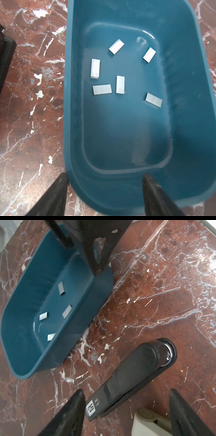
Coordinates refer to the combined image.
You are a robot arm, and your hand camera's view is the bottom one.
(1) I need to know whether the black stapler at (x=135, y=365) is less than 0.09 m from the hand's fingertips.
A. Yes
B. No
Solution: A. Yes
